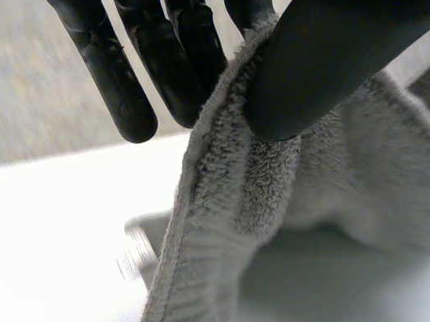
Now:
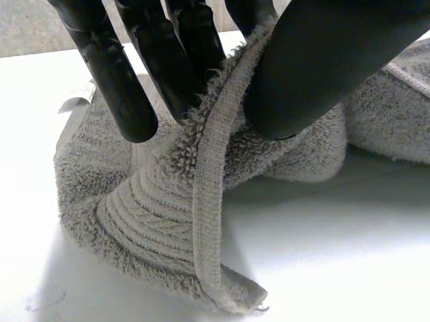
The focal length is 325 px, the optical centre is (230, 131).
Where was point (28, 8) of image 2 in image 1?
[4, 126]
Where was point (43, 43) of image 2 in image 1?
[16, 155]
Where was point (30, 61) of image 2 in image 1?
[2, 175]
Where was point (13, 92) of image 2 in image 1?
out of view
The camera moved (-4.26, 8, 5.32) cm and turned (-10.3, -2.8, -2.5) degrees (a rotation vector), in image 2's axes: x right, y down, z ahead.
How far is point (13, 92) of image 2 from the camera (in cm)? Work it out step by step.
In image 1: out of view, so can't triangulate
Depth by eye ≈ 43.2 cm
